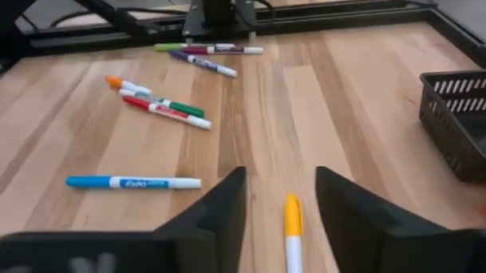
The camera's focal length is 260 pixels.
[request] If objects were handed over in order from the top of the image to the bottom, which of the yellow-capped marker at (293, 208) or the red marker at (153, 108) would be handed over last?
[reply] The yellow-capped marker
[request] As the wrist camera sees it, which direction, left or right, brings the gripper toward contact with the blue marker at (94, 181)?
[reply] Left
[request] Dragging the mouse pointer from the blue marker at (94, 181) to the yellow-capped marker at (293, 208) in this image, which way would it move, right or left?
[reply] Right
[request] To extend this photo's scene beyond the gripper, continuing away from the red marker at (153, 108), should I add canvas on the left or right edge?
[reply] Right
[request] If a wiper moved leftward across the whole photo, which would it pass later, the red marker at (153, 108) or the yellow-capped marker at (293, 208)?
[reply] The red marker
